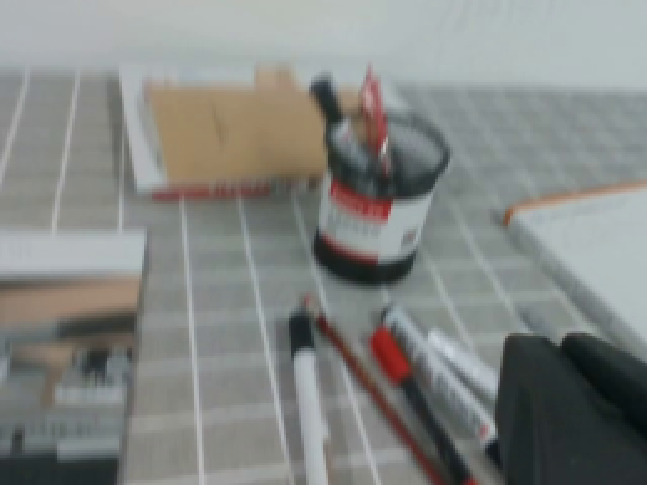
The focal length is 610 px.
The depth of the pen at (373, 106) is 46.6 cm.
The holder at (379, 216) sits 42.9 cm from the camera.
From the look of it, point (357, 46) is 70.9 cm from the camera.
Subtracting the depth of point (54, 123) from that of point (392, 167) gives -16.9 cm.
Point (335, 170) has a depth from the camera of 42.5 cm.
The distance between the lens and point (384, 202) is 42.2 cm.
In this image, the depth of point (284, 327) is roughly 42.8 cm.
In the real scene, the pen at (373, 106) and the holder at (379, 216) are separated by 9.4 cm, point to point.
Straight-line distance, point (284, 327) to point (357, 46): 41.0 cm.
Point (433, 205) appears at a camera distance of 56.1 cm.
